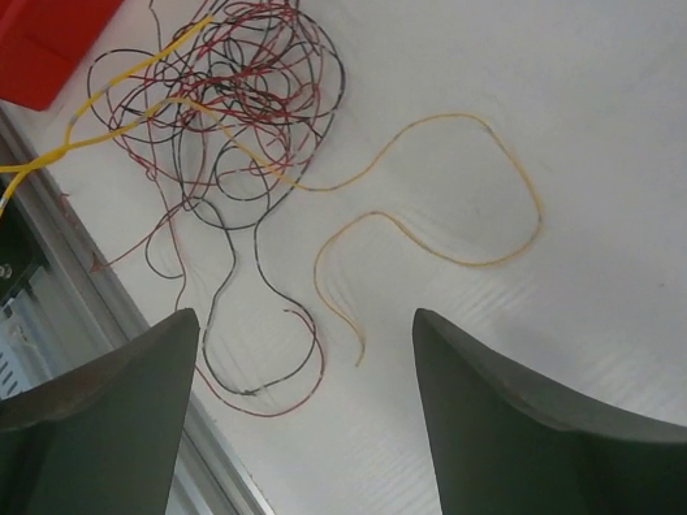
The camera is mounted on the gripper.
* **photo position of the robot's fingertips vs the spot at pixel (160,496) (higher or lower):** higher
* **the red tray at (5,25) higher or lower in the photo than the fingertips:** higher
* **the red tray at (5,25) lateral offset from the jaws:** left by 22.4 cm
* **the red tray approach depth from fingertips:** 30.1 cm
